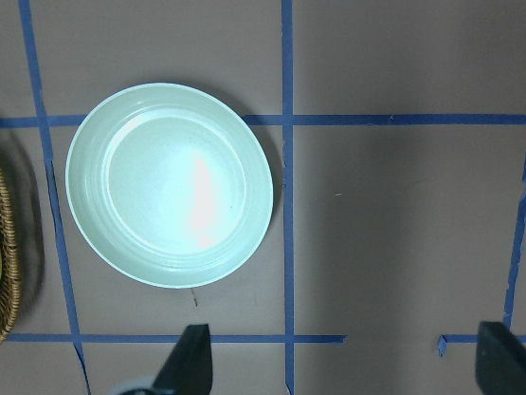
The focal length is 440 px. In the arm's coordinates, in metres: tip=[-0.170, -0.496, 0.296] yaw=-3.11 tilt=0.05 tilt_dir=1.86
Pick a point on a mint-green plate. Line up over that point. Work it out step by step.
Mint-green plate: at (169, 178)
Going straight down, the gripper lands at: (325, 191)
Offset right in the picture ≈ -0.154 m
Offset up in the picture ≈ 0.017 m
Picture right, in the arm's axes = (cos(yaw), sin(yaw)) = (cos(-3.11), sin(-3.11)) = (-1.000, -0.032)
Picture up, in the arm's axes = (-sin(yaw), cos(yaw)) = (0.032, -1.000)
Move = offset right * picture right + offset up * picture up = -0.154 * (-1.000, -0.032) + 0.017 * (0.032, -1.000) = (0.155, -0.012) m
Target = tip + move = (-0.170, -0.496) + (0.155, -0.012) = (-0.015, -0.508) m
Distance to move = sqrt(0.155^2 + (-0.012)^2) = 0.155 m
Already lined up (within 0.02 m)? 0.155 >= 0.02, so no
